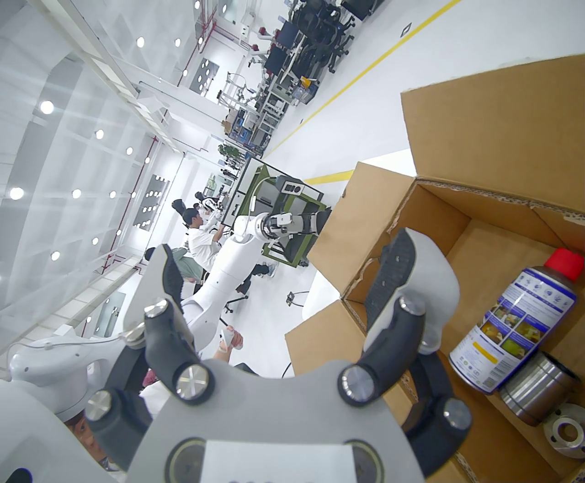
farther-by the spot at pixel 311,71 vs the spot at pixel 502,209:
3.90 m
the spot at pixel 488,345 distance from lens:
0.24 m
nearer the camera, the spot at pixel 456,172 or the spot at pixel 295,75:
the spot at pixel 456,172
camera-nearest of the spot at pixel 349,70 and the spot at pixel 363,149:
the spot at pixel 363,149
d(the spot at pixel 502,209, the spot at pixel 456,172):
0.08 m
